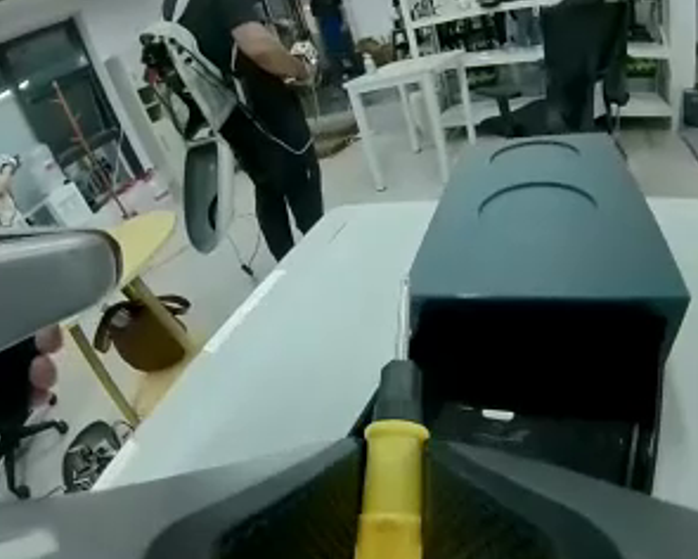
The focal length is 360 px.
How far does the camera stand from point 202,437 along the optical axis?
264 mm

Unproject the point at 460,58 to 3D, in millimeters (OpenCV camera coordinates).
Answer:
(760, -1590, 2221)

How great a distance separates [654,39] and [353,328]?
3528 mm

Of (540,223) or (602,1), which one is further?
(602,1)

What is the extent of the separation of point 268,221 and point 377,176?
42.98 inches

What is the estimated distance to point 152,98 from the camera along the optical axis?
148.09 inches

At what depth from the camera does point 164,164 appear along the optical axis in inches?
159.72

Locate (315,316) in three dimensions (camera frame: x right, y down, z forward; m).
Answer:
(-0.031, 0.034, 0.330)

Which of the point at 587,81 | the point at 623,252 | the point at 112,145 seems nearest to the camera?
the point at 623,252

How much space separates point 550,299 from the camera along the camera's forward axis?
15.9cm

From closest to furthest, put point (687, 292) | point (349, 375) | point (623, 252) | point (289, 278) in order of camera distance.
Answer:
point (687, 292) → point (623, 252) → point (349, 375) → point (289, 278)

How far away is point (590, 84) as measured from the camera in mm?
1185

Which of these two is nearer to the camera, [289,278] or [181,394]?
[181,394]

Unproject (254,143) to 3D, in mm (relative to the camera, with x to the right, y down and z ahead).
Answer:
(-382, -535, 1362)

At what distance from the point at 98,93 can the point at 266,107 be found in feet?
13.495

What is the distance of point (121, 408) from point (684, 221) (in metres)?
1.381

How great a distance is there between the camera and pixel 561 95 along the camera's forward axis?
1.245 m

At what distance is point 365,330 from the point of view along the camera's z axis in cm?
29.6

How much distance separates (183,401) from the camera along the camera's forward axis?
30.0cm

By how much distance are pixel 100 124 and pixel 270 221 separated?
4.022m

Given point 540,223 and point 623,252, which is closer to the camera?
point 623,252

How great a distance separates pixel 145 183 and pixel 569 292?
14.662 ft

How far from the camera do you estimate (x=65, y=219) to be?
325.6 cm
